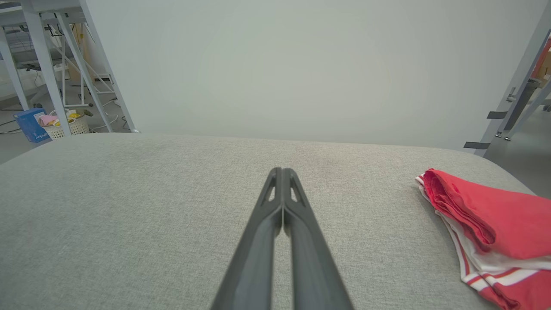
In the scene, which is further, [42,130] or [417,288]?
[42,130]

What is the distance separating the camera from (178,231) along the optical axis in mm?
260

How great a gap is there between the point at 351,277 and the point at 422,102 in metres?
0.55

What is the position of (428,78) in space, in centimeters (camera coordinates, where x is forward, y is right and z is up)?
(52.8, 39.6, 19.5)

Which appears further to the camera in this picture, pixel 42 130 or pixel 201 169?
pixel 42 130

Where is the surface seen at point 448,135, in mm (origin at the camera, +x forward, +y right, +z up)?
(594, 505, 53)

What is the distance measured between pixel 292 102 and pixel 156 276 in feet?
1.77

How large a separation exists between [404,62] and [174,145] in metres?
0.59

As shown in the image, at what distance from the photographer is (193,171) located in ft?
1.19

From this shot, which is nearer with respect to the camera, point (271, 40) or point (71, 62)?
point (271, 40)

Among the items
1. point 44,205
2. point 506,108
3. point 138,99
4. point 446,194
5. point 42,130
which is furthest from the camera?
point 42,130

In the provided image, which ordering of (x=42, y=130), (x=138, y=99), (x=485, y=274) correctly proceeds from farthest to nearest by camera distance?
(x=42, y=130) > (x=138, y=99) > (x=485, y=274)

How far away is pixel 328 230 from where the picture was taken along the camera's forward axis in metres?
0.25

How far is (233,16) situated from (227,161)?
407 millimetres

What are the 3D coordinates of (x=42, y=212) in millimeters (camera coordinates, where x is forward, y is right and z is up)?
(296, -340, -85)

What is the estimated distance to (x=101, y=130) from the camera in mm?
1483

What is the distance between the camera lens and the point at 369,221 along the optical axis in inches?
10.37

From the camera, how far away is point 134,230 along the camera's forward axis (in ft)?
0.86

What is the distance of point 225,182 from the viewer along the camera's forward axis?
336mm

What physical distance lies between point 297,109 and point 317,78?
0.11 m

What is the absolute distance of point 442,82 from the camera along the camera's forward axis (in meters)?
0.53

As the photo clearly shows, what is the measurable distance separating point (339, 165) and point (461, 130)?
0.47m

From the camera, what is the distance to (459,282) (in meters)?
0.20
